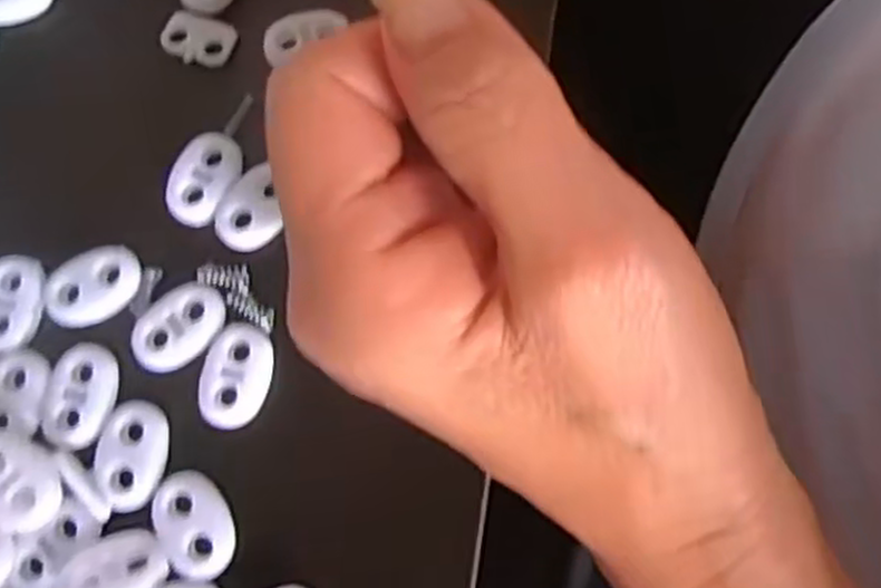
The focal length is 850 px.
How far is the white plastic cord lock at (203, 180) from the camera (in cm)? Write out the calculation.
Endpoints: (227, 136), (174, 219)
Real size ≈ 2.4 cm
Size in the image = sqrt((227 - 174)^2 + (219 - 136)^2) = 98 px
Depth = focal length * real size / size in the image = 850 * 2.4 / 98 = 20.8 cm
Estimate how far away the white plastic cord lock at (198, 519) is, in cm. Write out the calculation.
Endpoints: (193, 471), (193, 580)
Real size ≈ 2.4 cm
Size in the image = 580 - 471 = 109 px
Depth = focal length * real size / size in the image = 850 * 2.4 / 109 = 18.7 cm
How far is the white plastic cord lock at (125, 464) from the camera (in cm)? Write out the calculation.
Endpoints: (149, 403), (113, 511)
Real size ≈ 2.6 cm
Size in the image = sqrt((149 - 113)^2 + (511 - 403)^2) = 114 px
Depth = focal length * real size / size in the image = 850 * 2.6 / 114 = 19.4 cm
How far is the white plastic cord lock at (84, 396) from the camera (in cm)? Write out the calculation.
Endpoints: (98, 345), (63, 450)
Real size ≈ 2.6 cm
Size in the image = sqrt((98 - 63)^2 + (450 - 345)^2) = 111 px
Depth = focal length * real size / size in the image = 850 * 2.6 / 111 = 19.9 cm
